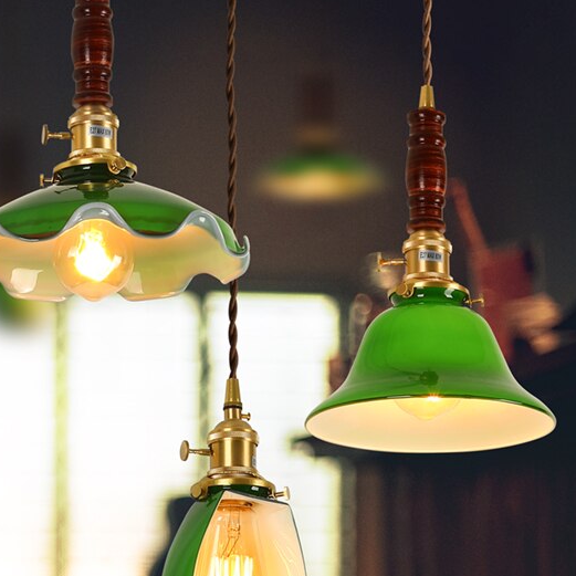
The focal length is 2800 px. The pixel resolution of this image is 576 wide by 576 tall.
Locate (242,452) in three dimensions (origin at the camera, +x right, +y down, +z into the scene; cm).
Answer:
(-7, 25, 416)

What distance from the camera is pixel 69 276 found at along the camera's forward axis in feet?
13.3

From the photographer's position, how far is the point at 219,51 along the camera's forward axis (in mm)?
8694

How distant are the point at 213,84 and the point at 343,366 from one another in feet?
3.31

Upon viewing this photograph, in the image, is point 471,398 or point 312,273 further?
point 312,273

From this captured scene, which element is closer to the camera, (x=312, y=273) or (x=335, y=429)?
(x=335, y=429)

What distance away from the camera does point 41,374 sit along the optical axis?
8283 mm

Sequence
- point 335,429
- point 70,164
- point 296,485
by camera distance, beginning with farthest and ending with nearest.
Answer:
point 296,485 → point 335,429 → point 70,164

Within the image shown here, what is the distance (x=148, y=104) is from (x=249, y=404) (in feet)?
3.37

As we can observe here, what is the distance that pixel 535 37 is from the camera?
868cm

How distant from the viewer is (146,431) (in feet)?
26.9

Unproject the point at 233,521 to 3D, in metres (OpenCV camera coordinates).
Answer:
(-0.08, 0.34, 4.05)

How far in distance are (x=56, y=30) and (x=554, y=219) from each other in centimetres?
164

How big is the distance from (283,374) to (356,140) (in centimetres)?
79

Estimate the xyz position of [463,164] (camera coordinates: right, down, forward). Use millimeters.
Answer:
(537, -378, 8548)

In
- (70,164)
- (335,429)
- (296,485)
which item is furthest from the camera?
(296,485)

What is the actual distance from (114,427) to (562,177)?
157 centimetres

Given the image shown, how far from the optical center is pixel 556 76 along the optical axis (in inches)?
341

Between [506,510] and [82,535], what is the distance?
48.9 inches

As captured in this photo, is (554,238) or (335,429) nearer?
(335,429)

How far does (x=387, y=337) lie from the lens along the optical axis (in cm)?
432

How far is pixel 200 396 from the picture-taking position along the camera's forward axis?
8.26 meters

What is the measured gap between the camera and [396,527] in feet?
26.8
